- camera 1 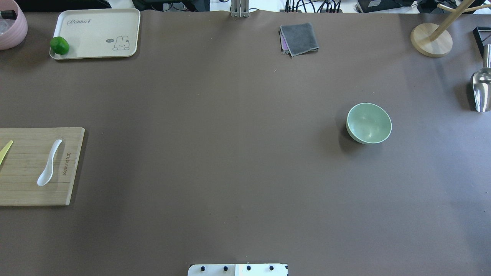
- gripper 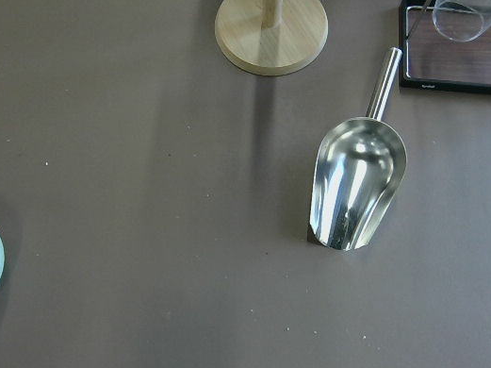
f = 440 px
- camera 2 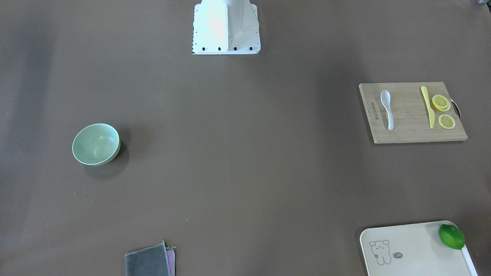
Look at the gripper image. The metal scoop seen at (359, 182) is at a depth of 494 mm.
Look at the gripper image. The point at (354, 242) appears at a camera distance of 482 mm.
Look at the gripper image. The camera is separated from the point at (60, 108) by 561 mm.
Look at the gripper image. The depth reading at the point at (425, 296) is 473 mm.
